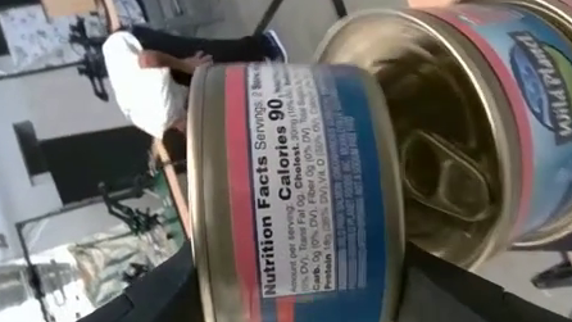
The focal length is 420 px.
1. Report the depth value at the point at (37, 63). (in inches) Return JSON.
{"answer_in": 130.1}
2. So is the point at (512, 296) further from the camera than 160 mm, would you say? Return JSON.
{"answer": false}
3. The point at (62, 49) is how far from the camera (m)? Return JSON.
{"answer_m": 3.370}
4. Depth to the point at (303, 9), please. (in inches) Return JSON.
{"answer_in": 91.8}
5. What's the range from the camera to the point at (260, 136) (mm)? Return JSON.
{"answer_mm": 90}
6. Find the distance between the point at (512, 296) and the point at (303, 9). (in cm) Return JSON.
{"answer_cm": 241.2}
